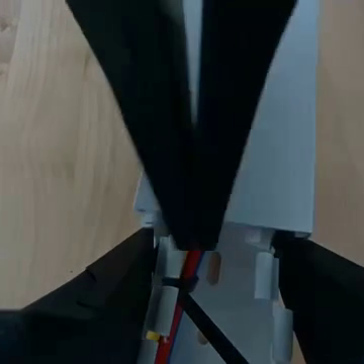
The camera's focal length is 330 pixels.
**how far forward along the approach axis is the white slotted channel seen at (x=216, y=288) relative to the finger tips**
0.9 cm.

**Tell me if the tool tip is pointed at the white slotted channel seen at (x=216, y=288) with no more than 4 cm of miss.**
Yes.

